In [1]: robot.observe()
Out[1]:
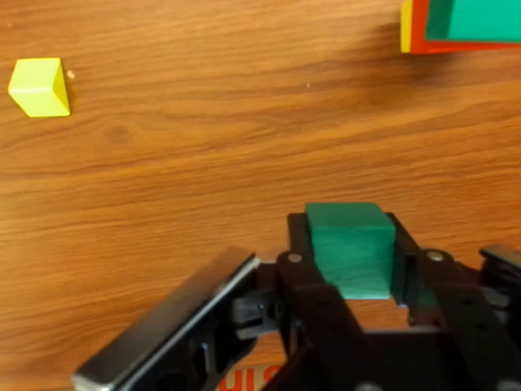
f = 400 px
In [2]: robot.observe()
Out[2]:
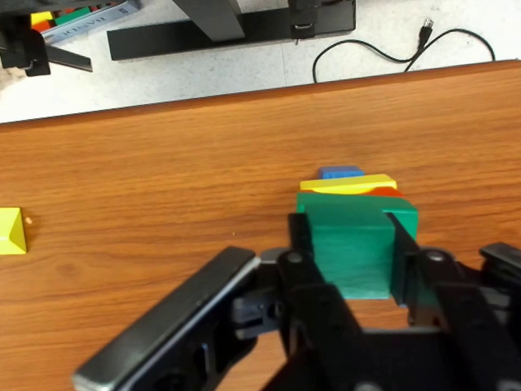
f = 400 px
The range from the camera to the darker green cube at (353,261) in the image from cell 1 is 150 mm.
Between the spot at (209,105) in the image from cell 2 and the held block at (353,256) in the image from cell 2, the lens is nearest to the held block at (353,256) in the image from cell 2.
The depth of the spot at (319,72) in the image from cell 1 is 289 mm.
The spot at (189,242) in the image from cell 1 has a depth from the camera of 331 mm.
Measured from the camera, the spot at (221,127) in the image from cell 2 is 325 mm away.
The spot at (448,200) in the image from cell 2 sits 314 mm from the camera.
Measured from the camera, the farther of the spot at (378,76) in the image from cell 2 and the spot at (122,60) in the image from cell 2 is the spot at (122,60) in the image from cell 2.
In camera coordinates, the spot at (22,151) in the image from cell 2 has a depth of 340 mm.
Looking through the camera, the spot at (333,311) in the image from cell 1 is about 93 mm away.
